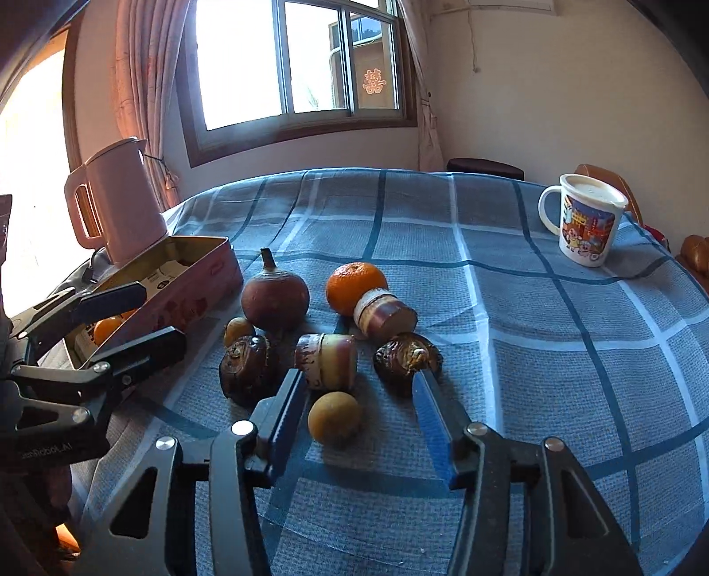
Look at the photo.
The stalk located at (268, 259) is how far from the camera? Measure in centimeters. 19.6 centimeters
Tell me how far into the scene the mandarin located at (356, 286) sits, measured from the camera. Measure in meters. 0.193 meters
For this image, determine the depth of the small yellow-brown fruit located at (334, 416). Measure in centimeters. 12.3 centimeters
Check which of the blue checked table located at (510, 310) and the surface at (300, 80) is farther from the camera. the surface at (300, 80)
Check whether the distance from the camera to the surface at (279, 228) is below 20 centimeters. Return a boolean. false
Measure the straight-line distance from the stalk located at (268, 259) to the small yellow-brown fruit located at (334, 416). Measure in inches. 5.0 inches
